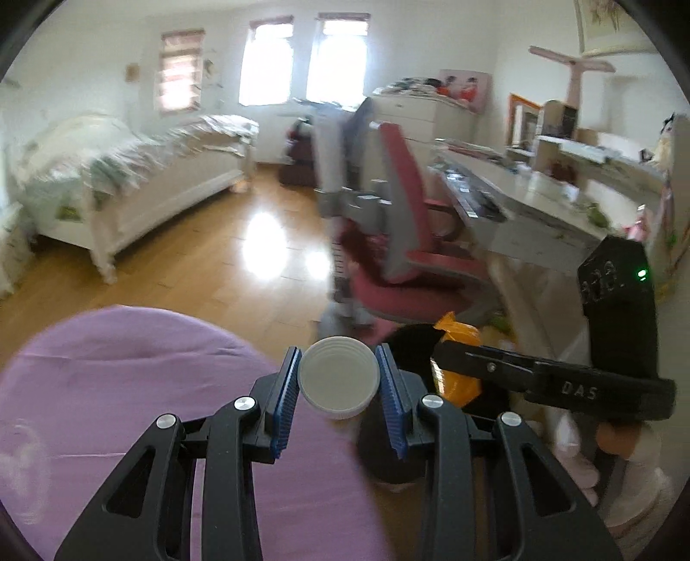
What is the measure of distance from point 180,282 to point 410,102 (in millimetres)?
2154

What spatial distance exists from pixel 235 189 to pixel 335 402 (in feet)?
9.24

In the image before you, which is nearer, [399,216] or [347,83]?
[399,216]

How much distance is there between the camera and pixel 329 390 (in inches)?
3.61

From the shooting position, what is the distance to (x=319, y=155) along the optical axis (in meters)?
0.67

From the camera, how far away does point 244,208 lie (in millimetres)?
2081

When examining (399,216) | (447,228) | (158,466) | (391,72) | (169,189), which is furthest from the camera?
(391,72)

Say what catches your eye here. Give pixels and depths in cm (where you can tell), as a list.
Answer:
- packet (460, 387)
- white lid (338, 377): 9.4 cm
- desk (530, 203): 29.8 cm
- purple table (129, 388): 20.9 cm
- bed (129, 181): 104.9 cm

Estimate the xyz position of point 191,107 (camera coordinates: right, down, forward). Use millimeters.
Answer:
(-2165, -2661, 2800)

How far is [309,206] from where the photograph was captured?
2246 mm

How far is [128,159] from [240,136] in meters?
1.32

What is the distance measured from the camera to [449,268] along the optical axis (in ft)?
1.64

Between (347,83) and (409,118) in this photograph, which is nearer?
(409,118)

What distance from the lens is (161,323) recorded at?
282mm

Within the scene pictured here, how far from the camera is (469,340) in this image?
0.522 feet

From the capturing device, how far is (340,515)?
14.8 cm

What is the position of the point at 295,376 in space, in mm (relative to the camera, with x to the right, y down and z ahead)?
(-16, 33, 93)

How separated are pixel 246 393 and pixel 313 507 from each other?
0.413 feet
